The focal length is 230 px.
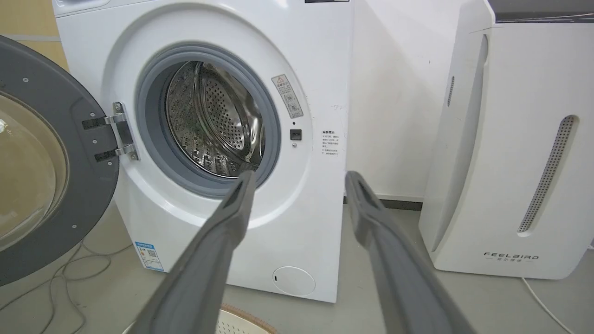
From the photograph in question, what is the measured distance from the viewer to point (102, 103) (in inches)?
19.48

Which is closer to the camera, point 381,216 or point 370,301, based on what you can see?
point 381,216

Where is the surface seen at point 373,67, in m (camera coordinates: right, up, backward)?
(0.272, 0.342, -0.803)

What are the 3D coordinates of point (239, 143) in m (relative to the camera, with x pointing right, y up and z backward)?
(-0.224, 0.083, -0.898)

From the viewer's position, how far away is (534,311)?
559 millimetres

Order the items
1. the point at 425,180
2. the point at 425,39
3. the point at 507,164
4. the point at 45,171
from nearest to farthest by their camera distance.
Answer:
the point at 45,171
the point at 507,164
the point at 425,39
the point at 425,180

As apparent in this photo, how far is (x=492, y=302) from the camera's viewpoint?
595 mm

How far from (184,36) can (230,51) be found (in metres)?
0.094

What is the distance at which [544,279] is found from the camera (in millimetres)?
627

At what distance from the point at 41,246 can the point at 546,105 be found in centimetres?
107.0

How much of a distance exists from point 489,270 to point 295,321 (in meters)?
0.584

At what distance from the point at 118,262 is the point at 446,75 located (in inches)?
51.38

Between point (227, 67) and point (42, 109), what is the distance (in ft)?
1.147

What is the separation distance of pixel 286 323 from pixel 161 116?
607 millimetres

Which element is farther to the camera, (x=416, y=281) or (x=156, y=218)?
(x=156, y=218)

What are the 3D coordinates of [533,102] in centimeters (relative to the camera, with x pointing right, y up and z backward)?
(48.4, 12.7, -44.5)

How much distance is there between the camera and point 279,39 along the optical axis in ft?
1.200

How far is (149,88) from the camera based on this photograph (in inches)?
18.62

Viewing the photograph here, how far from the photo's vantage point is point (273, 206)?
1.714 ft

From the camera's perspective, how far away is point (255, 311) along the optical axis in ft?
1.990

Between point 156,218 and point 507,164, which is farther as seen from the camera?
point 156,218

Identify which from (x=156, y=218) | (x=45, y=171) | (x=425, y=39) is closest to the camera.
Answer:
(x=45, y=171)

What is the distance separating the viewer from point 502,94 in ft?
1.489
